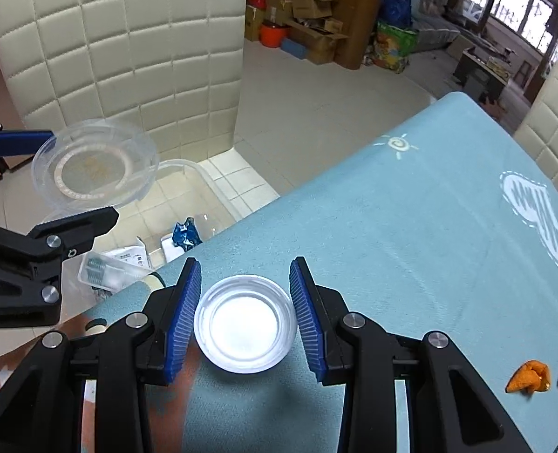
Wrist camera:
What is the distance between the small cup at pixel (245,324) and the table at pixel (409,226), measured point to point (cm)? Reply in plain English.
The estimated distance from the table at pixel (409,226) to the small cup at pixel (245,324) is 15.2 cm.
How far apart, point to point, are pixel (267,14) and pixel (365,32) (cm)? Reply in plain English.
The actual distance between pixel (267,14) and pixel (365,32) is close to 76.4 cm.
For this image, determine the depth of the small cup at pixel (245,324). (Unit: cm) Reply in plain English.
The small cup at pixel (245,324) is at a depth of 11.2 cm.
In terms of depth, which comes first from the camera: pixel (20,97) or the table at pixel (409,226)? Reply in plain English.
Of the two, pixel (20,97) and the table at pixel (409,226), the one nearest the camera is the table at pixel (409,226).
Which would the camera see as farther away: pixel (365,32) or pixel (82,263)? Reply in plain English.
Between pixel (365,32) and pixel (82,263), the greater distance from the camera belongs to pixel (365,32).
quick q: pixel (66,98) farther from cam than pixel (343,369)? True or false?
True
